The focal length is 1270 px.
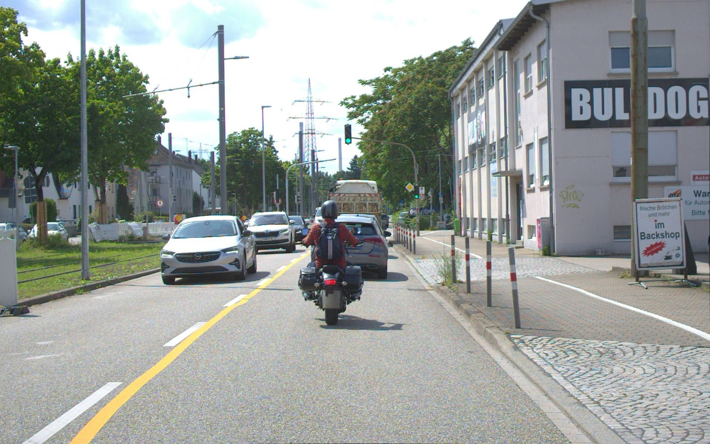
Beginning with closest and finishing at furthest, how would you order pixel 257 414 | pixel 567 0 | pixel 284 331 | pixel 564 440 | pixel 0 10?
pixel 564 440 → pixel 257 414 → pixel 284 331 → pixel 567 0 → pixel 0 10

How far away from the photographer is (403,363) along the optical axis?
12.4m

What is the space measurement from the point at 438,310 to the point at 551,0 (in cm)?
1975

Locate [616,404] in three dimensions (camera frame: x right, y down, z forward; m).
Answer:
(1.98, 1.39, 9.50)

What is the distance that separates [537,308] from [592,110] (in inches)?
796

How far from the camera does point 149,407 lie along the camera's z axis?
9476mm

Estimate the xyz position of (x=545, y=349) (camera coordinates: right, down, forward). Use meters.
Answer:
(2.02, 1.37, 13.24)

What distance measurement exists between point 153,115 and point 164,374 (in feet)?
219

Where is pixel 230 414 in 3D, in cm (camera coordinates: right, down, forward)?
(-87, 141, 910)

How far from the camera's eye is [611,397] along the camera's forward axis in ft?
32.5

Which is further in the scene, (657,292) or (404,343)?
(657,292)

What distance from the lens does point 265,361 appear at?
40.4ft

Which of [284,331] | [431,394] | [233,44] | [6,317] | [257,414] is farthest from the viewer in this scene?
[233,44]

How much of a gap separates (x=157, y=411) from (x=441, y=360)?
4190mm

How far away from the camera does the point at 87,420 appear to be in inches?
345

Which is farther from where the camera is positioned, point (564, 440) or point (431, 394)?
point (431, 394)

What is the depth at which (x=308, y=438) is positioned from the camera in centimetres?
829

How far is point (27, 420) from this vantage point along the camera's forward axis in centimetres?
885

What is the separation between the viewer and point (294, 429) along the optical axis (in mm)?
8518

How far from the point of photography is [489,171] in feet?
197

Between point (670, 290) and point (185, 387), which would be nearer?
point (185, 387)

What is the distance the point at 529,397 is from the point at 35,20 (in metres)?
41.1

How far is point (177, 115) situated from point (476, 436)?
7101 centimetres
